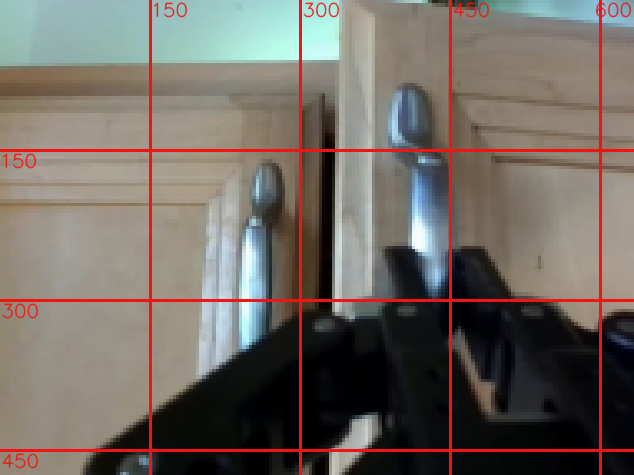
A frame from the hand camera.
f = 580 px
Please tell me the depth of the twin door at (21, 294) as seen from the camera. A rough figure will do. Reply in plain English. The depth of the twin door at (21, 294) is 12in.
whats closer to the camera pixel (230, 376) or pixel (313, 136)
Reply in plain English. Of pixel (230, 376) and pixel (313, 136), the one in front from the camera's view is pixel (230, 376).
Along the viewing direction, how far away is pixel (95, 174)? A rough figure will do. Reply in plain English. The z-distance from the camera to pixel (95, 174) is 12in.
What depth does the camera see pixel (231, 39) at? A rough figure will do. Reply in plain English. The distance from the camera to pixel (231, 39) is 26in.
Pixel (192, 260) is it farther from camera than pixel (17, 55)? No
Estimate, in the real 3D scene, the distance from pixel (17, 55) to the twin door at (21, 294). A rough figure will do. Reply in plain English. The Euclidean distance from pixel (17, 55) to the twin door at (21, 294) measures 19in.
